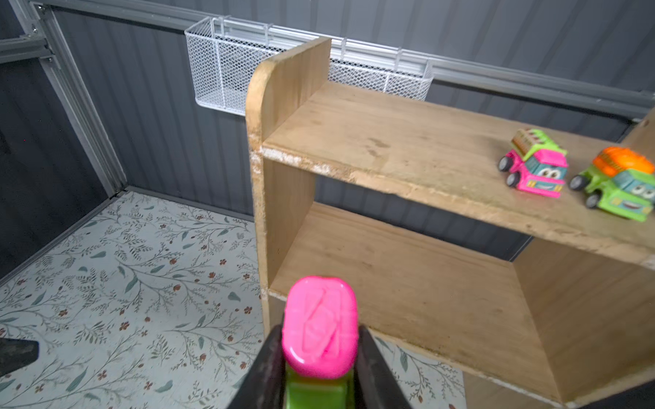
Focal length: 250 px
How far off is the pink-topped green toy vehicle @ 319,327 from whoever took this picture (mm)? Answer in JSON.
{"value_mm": 79}
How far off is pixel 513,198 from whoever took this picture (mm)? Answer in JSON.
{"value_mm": 193}
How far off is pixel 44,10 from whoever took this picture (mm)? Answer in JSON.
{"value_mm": 493}
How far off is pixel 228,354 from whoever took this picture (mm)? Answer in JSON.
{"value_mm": 474}
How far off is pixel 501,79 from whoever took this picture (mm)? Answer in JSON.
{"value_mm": 420}
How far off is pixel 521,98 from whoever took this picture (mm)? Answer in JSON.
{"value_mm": 446}
